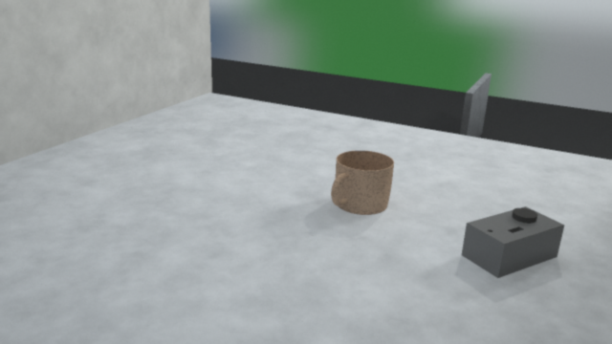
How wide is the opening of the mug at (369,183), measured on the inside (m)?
0.089

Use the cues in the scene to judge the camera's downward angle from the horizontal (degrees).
22

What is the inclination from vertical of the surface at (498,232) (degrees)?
90

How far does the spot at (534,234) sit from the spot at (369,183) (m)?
0.244

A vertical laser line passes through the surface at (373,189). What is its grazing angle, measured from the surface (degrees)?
2

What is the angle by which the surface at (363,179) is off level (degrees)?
90

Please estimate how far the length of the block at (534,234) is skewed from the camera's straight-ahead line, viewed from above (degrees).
59

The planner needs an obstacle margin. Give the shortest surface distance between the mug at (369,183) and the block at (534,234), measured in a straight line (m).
0.154

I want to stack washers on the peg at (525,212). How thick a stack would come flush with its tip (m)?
0.008

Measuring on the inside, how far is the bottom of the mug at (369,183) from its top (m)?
0.073

